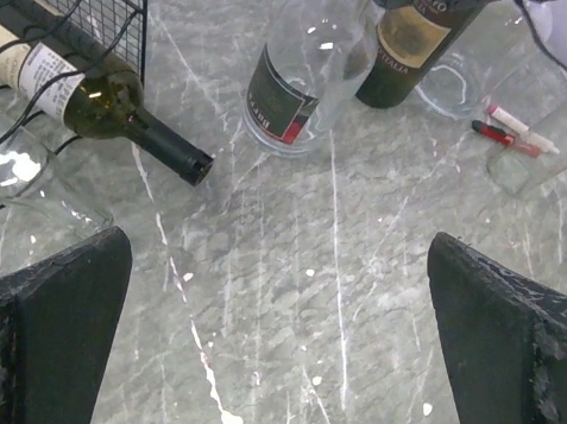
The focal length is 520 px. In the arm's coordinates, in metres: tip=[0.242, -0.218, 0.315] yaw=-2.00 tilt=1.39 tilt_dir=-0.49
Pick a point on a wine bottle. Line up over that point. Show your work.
Wine bottle: at (420, 27)
Going straight down, the gripper lands at: (162, 373)
Offset right in the image ≈ 0.177 m
Offset up in the image ≈ 0.291 m
Image right, in the arm's axes = (cos(yaw), sin(yaw)) = (cos(-2.00), sin(-2.00)) = (-0.416, -0.909)
Image up, in the arm's axes = (-sin(yaw), cos(yaw)) = (0.909, -0.416)
Move = offset right · image right + offset up · image up = 0.177 · (-0.416, -0.909) + 0.291 · (0.909, -0.416) = (0.191, -0.282) m
Target = tip + move = (0.242, -0.218) + (0.191, -0.282) = (0.433, -0.500) m
Distance to move = √(0.191² + (-0.282)²) = 0.341 m
Lined up before the move (within 0.02 m)? 0.341 ≥ 0.02, so no
